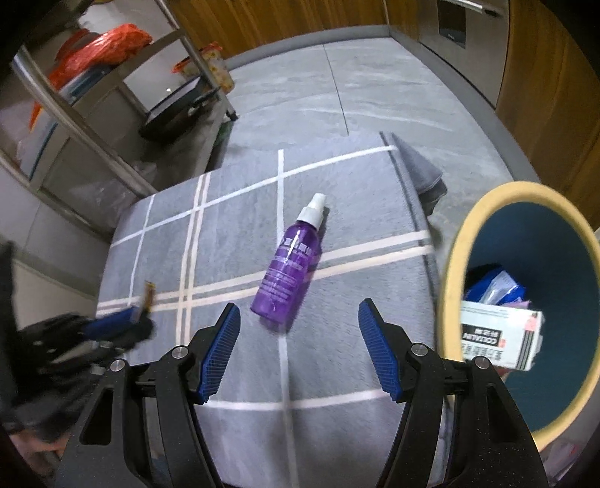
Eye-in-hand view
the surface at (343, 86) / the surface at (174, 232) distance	808 millimeters
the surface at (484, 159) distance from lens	439 millimeters
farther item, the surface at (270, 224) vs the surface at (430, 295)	the surface at (270, 224)
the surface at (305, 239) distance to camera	199 millimeters
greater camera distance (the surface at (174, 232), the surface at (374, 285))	the surface at (174, 232)
